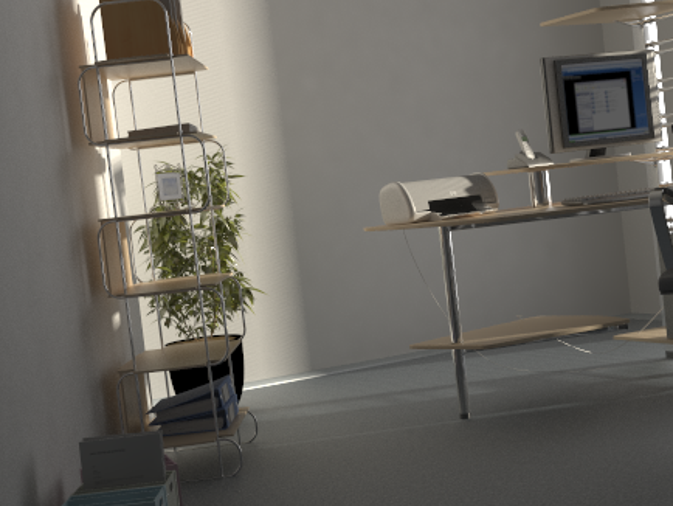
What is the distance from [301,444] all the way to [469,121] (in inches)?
105

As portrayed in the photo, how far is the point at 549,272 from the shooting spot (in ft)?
23.8

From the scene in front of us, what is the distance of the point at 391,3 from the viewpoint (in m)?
6.86

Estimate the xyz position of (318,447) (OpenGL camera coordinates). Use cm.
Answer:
(-6, -68, -481)

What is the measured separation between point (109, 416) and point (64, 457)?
0.69m

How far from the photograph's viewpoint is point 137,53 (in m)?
4.61

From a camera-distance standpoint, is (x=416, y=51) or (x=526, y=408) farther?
(x=416, y=51)

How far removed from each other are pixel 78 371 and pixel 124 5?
4.07ft

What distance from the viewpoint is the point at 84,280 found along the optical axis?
449cm

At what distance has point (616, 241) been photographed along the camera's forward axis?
7.45 metres

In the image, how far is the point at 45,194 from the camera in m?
4.09

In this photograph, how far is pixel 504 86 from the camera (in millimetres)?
7148

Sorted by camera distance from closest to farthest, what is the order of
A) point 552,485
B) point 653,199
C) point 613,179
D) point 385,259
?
point 552,485, point 653,199, point 385,259, point 613,179

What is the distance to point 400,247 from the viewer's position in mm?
6879

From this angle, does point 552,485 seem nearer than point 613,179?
Yes

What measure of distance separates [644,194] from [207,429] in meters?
1.77

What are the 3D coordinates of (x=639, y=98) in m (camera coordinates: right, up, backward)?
(1.22, 0.62, -5.50)

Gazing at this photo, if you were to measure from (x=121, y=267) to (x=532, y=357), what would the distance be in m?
2.56

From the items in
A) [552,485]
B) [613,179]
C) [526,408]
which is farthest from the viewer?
[613,179]

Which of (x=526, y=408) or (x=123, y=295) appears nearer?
(x=123, y=295)

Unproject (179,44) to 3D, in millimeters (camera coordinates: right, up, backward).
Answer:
(-534, 709, -4710)

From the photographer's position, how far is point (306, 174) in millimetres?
6656

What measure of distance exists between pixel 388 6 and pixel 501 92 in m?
0.77
